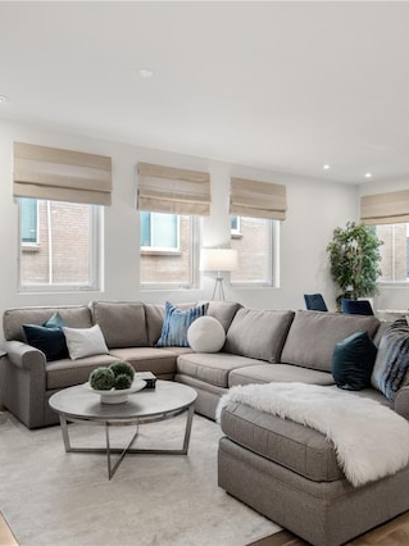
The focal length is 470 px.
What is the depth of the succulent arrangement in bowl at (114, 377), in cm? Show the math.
Edge pixels: (88, 377), (135, 374)
Real size ≈ 28.1 cm
Size in pixels = √((135 − 88)² + (377 − 374)²) = 47 px
Depth = focal length × real size ÷ size in pixels = 470 × 28.1 ÷ 47 = 281.0 cm
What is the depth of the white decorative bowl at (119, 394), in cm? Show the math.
Edge pixels: (86, 389), (146, 383)
Real size ≈ 36.2 cm
Size in pixels = √((146 − 86)² + (389 − 383)²) = 60 px
Depth = focal length × real size ÷ size in pixels = 470 × 36.2 ÷ 60 = 283.6 cm
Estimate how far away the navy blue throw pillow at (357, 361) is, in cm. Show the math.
Edge pixels: (358, 331), (357, 391)
Real size ≈ 37.2 cm
Size in pixels = √((358 − 357)² + (391 − 331)²) = 60 px
Depth = focal length × real size ÷ size in pixels = 470 × 37.2 ÷ 60 = 291.4 cm
